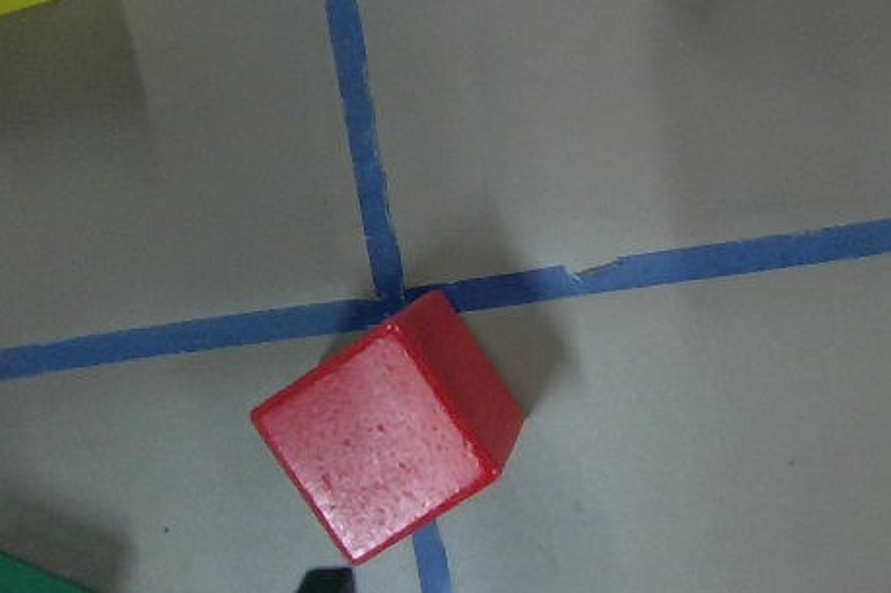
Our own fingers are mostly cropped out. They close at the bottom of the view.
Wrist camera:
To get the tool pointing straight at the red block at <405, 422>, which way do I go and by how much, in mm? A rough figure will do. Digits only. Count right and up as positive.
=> -51, 7
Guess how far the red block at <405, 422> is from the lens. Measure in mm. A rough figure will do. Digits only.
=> 231
